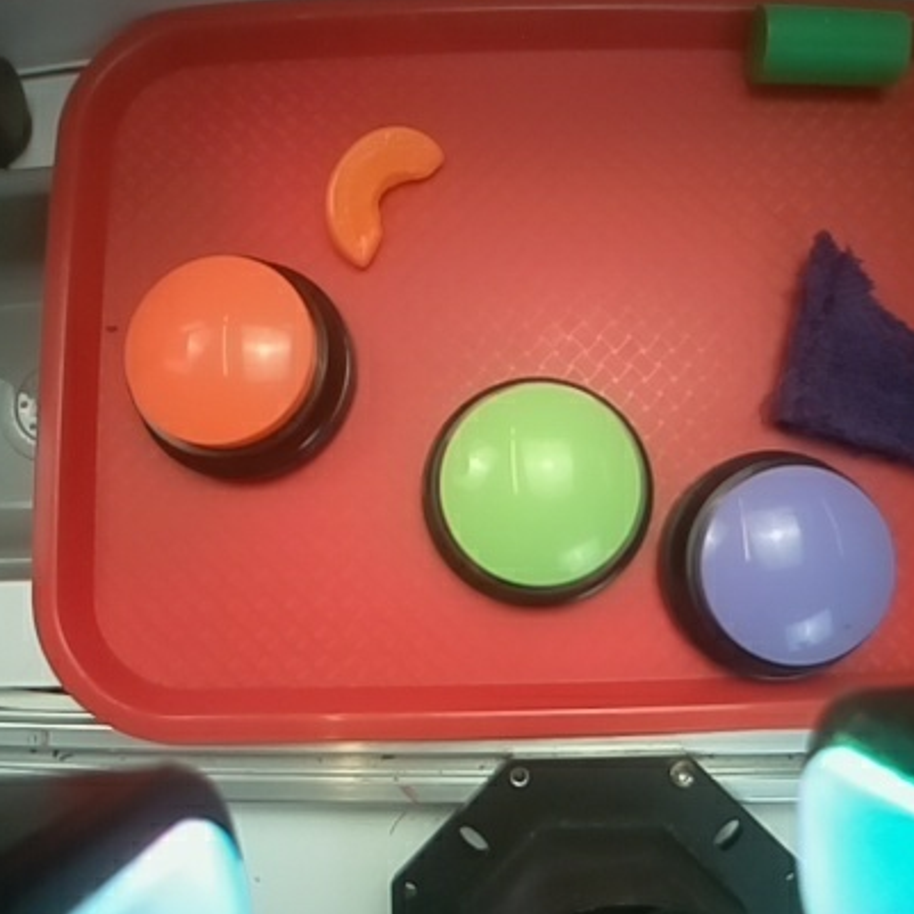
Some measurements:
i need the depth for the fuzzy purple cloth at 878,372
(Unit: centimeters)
28.4 centimeters.
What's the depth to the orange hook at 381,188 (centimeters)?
Close to 29.5 centimeters.
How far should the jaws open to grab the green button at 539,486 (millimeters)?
I'd say 79 millimeters.
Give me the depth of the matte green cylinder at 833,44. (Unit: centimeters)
About 28.8 centimeters from the camera.
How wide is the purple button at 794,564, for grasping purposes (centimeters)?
8.1 centimeters wide.
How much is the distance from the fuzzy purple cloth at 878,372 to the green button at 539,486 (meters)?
The distance is about 0.140 meters.
